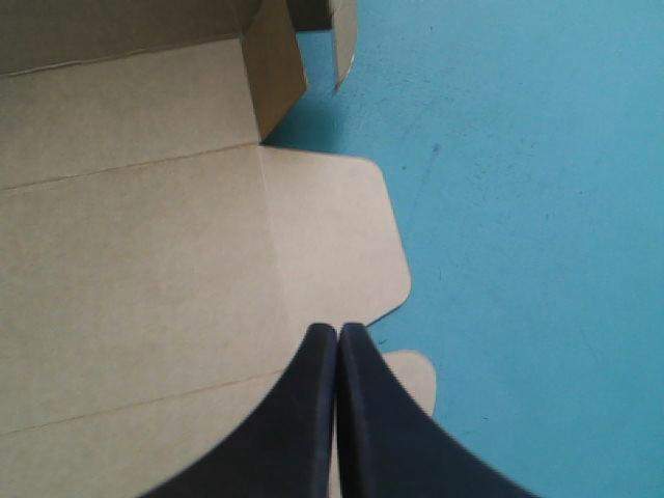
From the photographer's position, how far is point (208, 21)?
44.7cm

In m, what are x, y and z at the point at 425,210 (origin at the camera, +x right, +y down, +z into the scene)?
(0.081, -0.013, 0.436)

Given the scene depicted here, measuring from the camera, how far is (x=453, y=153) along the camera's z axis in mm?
464

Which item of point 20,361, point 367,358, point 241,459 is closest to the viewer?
point 241,459

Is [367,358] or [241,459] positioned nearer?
[241,459]

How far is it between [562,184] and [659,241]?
9.2 centimetres

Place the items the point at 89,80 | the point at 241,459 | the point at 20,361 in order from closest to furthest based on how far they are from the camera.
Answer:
the point at 241,459
the point at 20,361
the point at 89,80

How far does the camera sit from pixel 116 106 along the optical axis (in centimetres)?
43.9

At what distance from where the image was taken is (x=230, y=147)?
0.435 metres

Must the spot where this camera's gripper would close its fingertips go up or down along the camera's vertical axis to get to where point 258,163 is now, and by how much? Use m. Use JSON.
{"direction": "up", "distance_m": 0.084}

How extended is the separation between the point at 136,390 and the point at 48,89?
26.7 cm

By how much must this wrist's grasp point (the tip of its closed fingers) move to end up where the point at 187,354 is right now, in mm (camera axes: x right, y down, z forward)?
(-103, 60, 242)

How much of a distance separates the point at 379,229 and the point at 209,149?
0.158 m

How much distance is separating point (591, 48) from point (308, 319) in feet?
1.349

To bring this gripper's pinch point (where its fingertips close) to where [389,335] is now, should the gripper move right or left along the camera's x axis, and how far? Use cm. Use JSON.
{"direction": "right", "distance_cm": 4.3}

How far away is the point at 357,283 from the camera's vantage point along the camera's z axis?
40.0 cm

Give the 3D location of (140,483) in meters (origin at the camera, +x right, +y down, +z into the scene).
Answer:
(-0.121, 0.166, 0.331)

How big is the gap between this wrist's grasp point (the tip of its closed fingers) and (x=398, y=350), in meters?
0.272

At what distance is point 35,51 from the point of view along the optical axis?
42.8cm

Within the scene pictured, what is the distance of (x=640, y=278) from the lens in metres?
0.426

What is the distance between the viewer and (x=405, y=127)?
47.2 centimetres

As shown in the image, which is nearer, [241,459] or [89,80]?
[241,459]

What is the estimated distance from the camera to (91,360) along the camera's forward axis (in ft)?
1.176

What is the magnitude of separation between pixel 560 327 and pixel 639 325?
6.5 centimetres

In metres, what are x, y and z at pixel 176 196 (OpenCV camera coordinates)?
(-0.123, -0.023, 0.412)

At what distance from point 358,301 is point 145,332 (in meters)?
0.157
